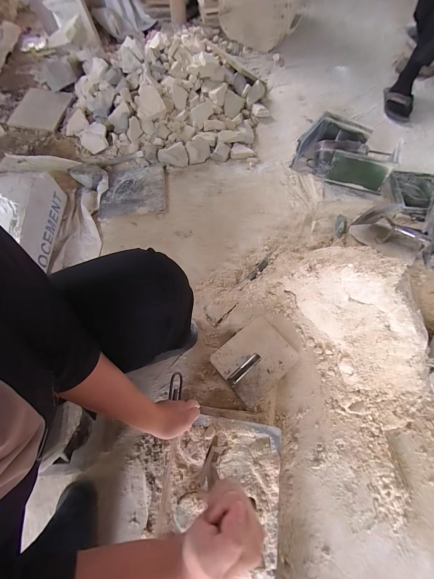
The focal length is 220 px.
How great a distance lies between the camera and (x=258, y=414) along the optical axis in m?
0.567

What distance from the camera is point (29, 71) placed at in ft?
3.573

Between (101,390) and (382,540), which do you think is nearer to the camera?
(101,390)

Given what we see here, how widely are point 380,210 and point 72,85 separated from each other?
136.8cm

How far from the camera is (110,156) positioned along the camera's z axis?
0.918m

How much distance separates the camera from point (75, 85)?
38.76 inches

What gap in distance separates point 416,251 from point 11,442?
1.011 meters

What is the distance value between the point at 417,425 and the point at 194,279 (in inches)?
29.10

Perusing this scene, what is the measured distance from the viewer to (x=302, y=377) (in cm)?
62.2

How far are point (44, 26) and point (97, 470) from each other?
6.353ft

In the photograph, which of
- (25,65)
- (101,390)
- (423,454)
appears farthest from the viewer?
(25,65)

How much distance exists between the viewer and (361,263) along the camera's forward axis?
1.825 feet

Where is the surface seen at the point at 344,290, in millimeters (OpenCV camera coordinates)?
(333, 3, 585)

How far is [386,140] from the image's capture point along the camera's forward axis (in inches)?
41.75

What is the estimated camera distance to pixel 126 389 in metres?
0.345

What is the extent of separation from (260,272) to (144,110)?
2.657ft

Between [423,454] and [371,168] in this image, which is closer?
[423,454]

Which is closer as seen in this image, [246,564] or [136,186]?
[246,564]

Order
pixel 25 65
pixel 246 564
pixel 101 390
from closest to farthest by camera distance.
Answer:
pixel 246 564 → pixel 101 390 → pixel 25 65

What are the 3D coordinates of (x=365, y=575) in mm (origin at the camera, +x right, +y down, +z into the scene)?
(310, 598, 470)

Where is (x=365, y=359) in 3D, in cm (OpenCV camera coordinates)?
(37.9, 17.8, 57.2)

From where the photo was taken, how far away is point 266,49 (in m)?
1.309

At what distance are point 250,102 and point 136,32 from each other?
2.648 ft
